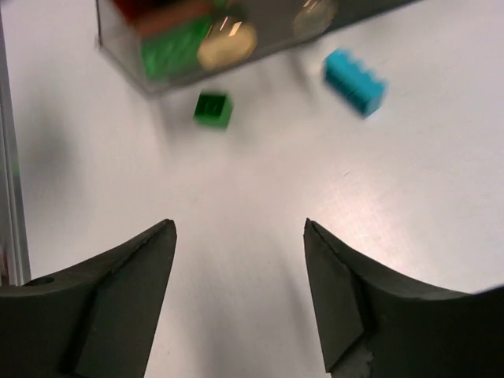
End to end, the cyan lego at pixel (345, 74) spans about 6.8 cm.
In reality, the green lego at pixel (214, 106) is 3.7 cm wide.
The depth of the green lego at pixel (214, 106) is 32.6 cm.
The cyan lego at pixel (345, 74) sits 28.7 cm from the camera.
